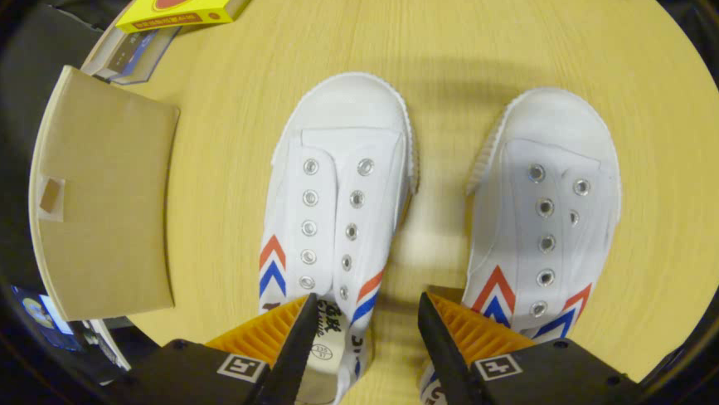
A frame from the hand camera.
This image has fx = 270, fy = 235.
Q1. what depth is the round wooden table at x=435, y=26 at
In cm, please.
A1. 17.4

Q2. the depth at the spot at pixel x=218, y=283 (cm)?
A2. 22.0

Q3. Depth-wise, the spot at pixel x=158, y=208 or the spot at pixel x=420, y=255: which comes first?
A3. spot at pixel x=420, y=255

